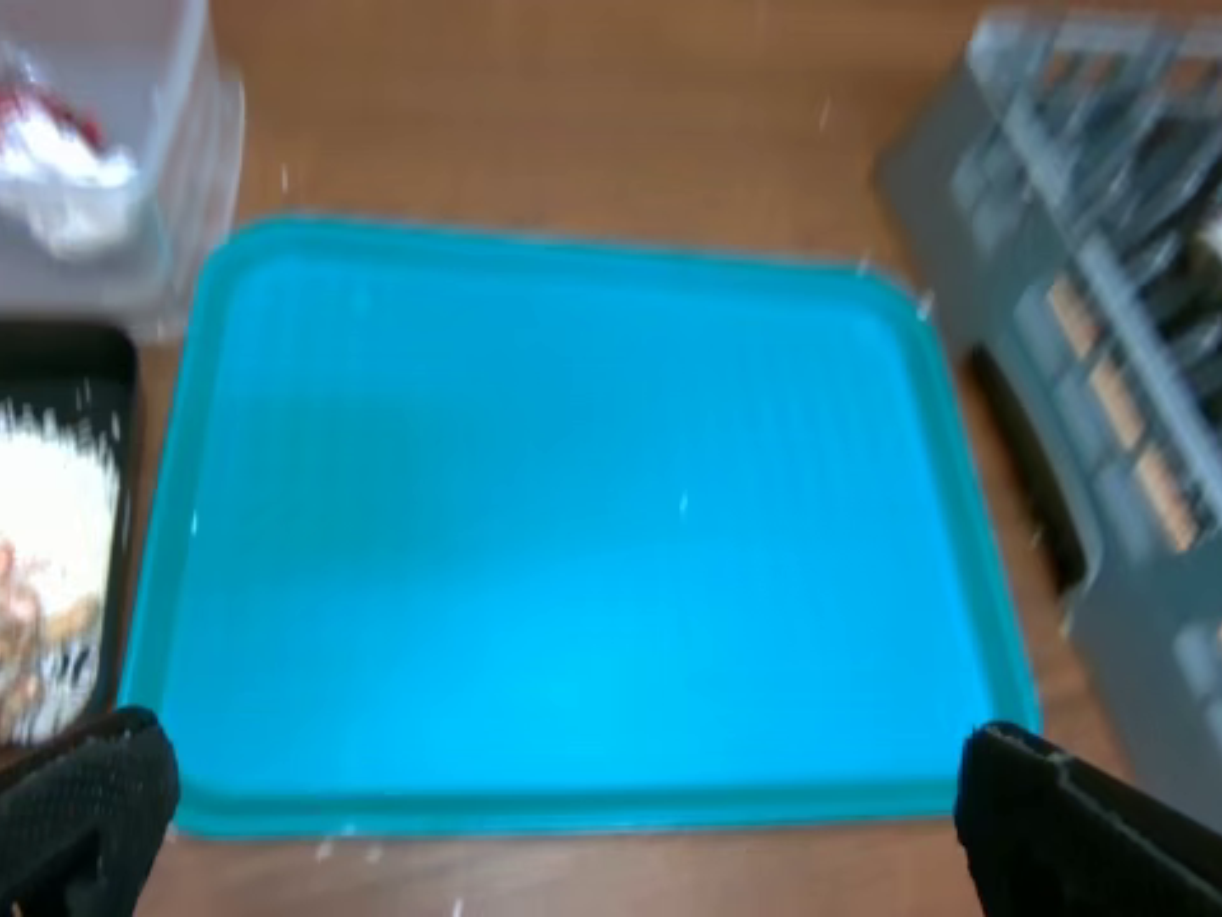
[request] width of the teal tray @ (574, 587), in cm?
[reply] ~40.8 centimetres
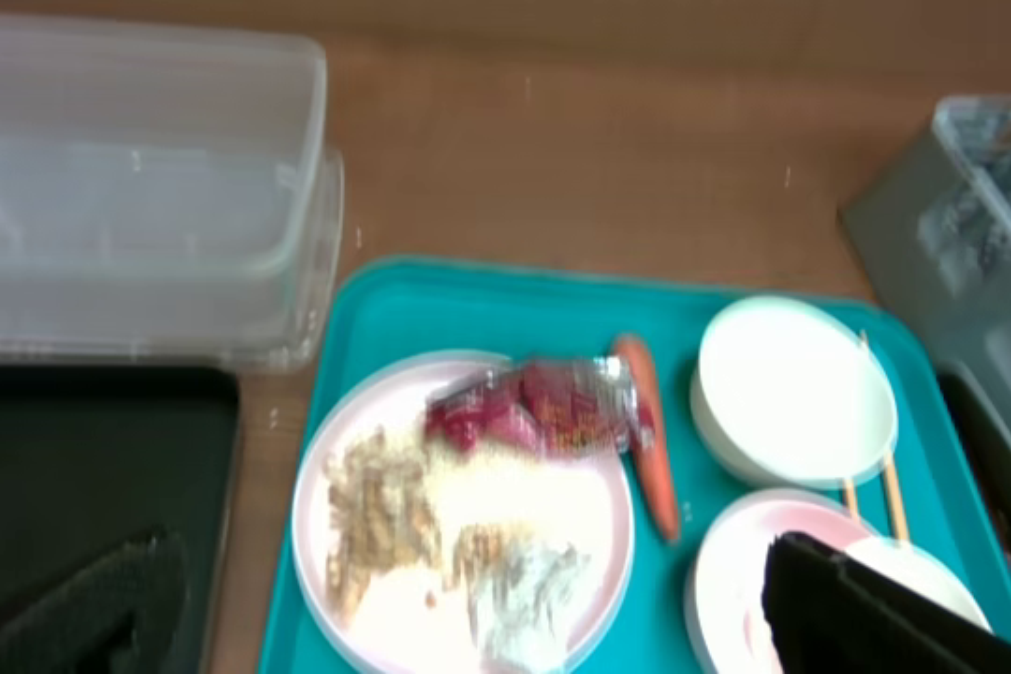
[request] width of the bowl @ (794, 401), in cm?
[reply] ~12.3 centimetres
